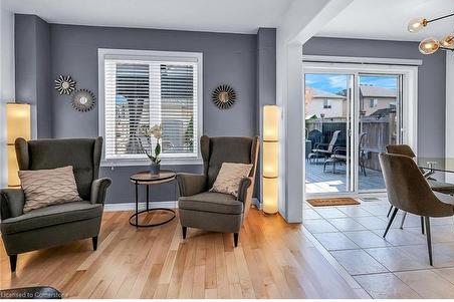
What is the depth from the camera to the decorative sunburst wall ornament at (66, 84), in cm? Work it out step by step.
Edges: (54, 85), (76, 85)
Physical span across the view ~ 29.8 cm
Span in the image = 76 - 54 = 22 px
Focal length ~ 280 px
Distance = focal length * physical span / span in the image = 280 * 29.8 / 22 = 379.3 cm
